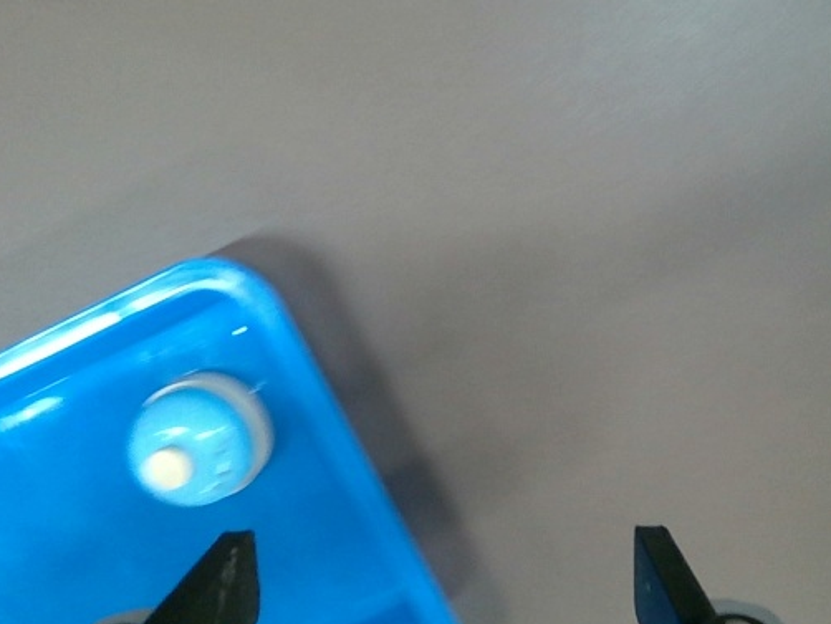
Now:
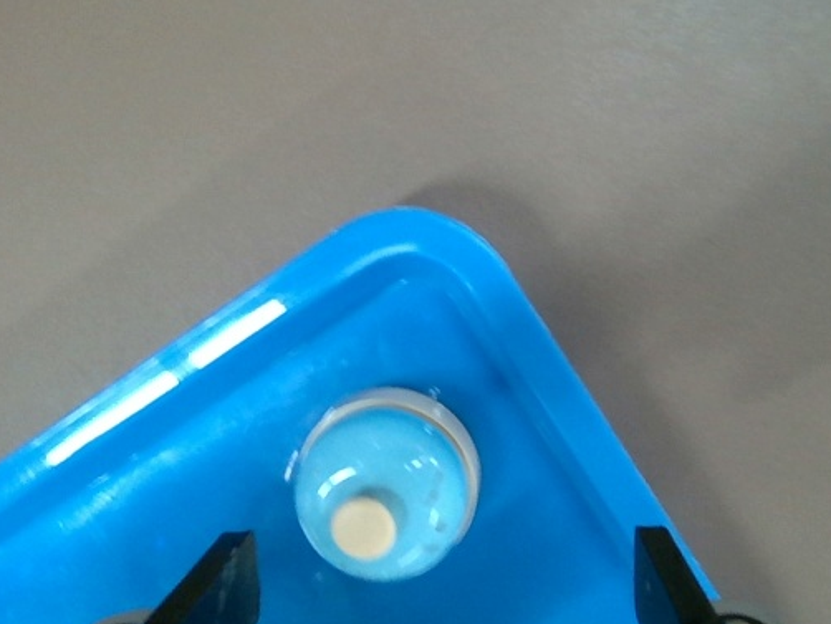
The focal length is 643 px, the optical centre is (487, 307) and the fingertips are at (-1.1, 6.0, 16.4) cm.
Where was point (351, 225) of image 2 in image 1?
[173, 270]
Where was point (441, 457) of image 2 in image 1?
[232, 431]
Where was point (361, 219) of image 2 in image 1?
[180, 267]
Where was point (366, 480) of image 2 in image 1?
[173, 440]
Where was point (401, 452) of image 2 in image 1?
[202, 423]
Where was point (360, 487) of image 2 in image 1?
[167, 444]
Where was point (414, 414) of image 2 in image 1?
[222, 398]
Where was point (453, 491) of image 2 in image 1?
[240, 453]
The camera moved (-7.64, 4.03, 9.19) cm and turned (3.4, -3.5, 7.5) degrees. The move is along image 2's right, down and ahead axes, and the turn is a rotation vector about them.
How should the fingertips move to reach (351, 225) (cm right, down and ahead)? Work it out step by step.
Same point in image 1: (173, 270)
Lens distortion: small
Corrected for the turn = (173, 270) rotated by (-3.4, 3.5, -7.5) degrees = (221, 346)
Shift in x = 221 - 351 = -130 px
Pixels from centre = 221 - 487 = -266 px
Depth = (focal length × move right - pixels from centre × move ahead) / shift = (643 × (-7.64) - (-266) × 9.19) / (-130) = (-4912.52 - (-2444.54)) / (-130) = -2467.98 / (-130) = 19.0 cm
Right of the camera = (x - centre x) × depth / focal length = (351 - 487) × 19.0 / 643 = -4.0 cm
Down from the camera = (y - centre y) × depth / focal length = (225 - 307) × 19.0 / 643 = -2.4 cm
Offset = (right, down, depth) - fingertips = (-4.0, -2.4, 19.0) - (-1.1, 6.0, 16.4) = (-2.9, -8.4, 2.6) cm
If I closed now, would that point be between the fingertips? no
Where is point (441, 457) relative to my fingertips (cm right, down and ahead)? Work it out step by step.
Same point in image 1: (232, 431)
Lens distortion: small
Corrected for the turn = (232, 431) rotated by (-3.4, 3.5, -7.5) degrees = (294, 498)
Shift in x = 294 - 441 = -147 px
Pixels from centre = 294 - 487 = -193 px
Depth = (focal length × move right - pixels from centre × move ahead) / shift = (643 × (-7.64) - (-193) × 9.19) / (-147) = (-4912.52 - (-1773.67)) / (-147) = -3138.85 / (-147) = 21.4 cm
Right of the camera = (x - centre x) × depth / focal length = (441 - 487) × 21.4 / 643 = -1.5 cm
Down from the camera = (y - centre y) × depth / focal length = (457 - 307) × 21.4 / 643 = 5.0 cm
Offset = (right, down, depth) - fingertips = (-1.5, 5.0, 21.4) - (-1.1, 6.0, 16.4) = (-0.4, -1.0, 5.0) cm
If I closed now, would that point be between the fingertips? no
